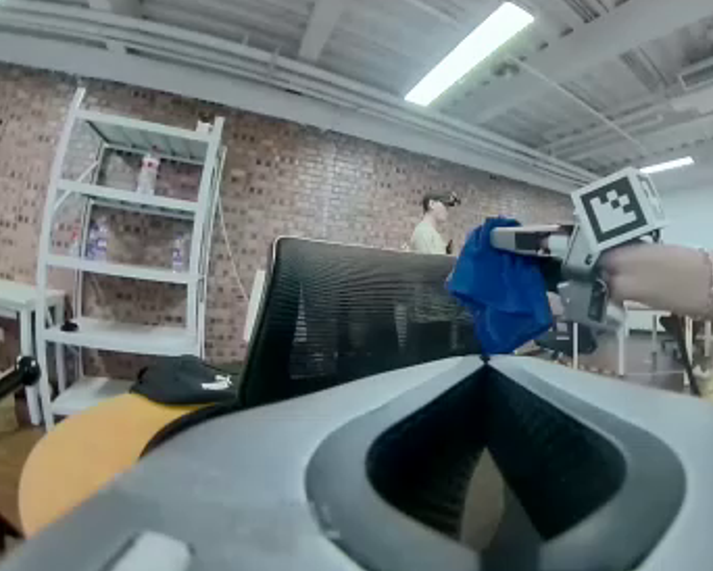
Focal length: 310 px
Quick one: the surface at x=313, y=159 nearer the lens than the cloth at x=497, y=280?
Answer: no
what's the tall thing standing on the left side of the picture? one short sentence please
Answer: it's a white shelving unit with several shelves.
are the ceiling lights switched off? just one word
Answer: no
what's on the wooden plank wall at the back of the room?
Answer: the back wall is actually brick, not wooden planks, and there's a white shelving unit standing against it.
Camera distance of the surface at x=534, y=130? Use m.
Answer: ~2.97 m
